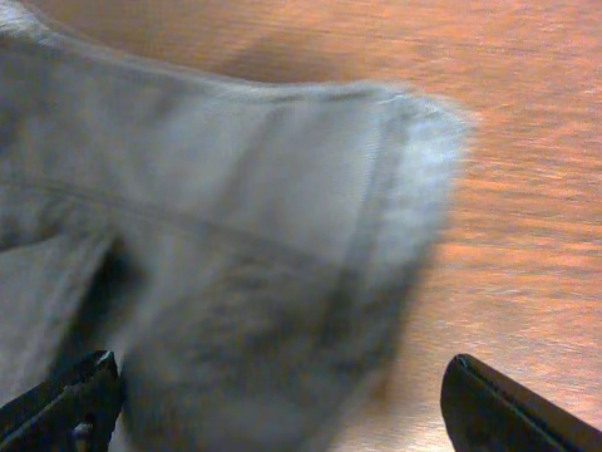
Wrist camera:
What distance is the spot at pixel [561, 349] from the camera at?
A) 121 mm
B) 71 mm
A
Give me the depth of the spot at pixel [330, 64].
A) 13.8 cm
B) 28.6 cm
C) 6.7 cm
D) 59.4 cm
A
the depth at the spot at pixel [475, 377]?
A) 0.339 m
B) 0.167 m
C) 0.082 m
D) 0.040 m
C
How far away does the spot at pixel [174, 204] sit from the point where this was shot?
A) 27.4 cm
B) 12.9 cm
B
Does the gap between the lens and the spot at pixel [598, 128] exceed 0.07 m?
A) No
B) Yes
B
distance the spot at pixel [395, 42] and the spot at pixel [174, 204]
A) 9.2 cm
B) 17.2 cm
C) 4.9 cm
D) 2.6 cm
A
